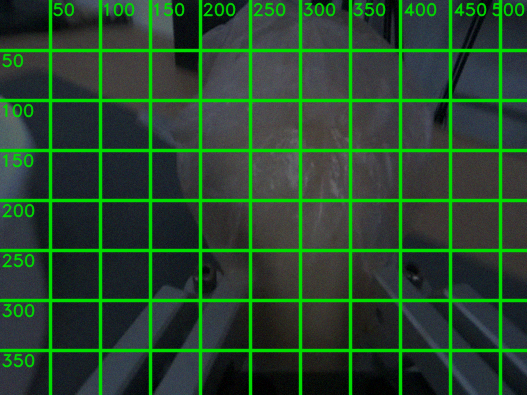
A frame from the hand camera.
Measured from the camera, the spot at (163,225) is 242 millimeters away.
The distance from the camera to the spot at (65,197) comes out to 249 millimeters.
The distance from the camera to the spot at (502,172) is 396 millimeters.
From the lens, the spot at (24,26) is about 481 millimeters away.
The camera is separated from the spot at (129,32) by 581 millimeters.
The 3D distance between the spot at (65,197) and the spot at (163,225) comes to 98 millimeters.
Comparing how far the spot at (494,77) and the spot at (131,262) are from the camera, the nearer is the spot at (131,262).
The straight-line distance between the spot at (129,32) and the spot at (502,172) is 720 millimeters.
